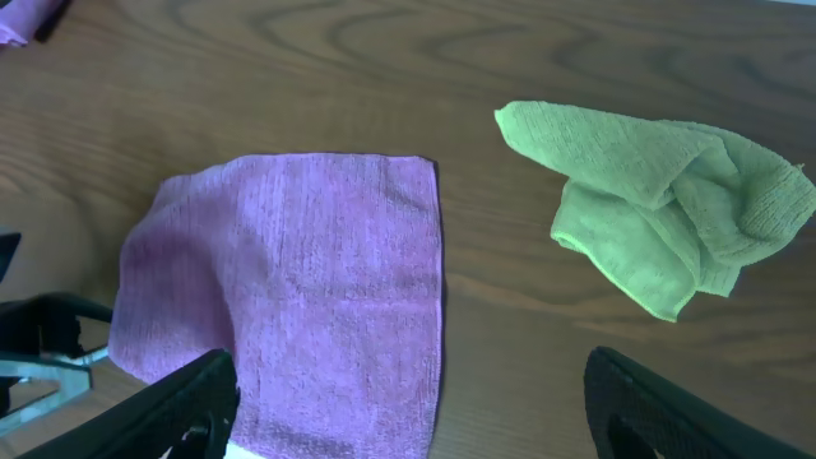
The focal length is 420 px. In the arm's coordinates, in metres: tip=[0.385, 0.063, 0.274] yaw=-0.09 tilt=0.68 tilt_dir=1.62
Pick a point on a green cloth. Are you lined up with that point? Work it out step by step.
Green cloth: pixel (686, 203)
Going straight down, the gripper lands at: (440, 344)
Offset right in the picture ≈ 0.201 m
Offset up in the picture ≈ 0.111 m
Picture right, in the arm's axes = (cos(yaw), sin(yaw)) = (cos(-0.09), sin(-0.09)) = (0.996, -0.090)
Picture up, in the arm's axes = (-sin(yaw), cos(yaw)) = (0.090, 0.996)
Move = offset right × picture right + offset up × picture up = 0.201 × (0.996, -0.090) + 0.111 × (0.090, 0.996) = (0.210, 0.092) m
Goal = tip + move = (0.385, 0.063) + (0.210, 0.092) = (0.595, 0.155) m
Distance to move = √(0.210² + 0.092²) = 0.229 m
Lined up (within 0.02 m)? 0.229 ≥ 0.02, so no
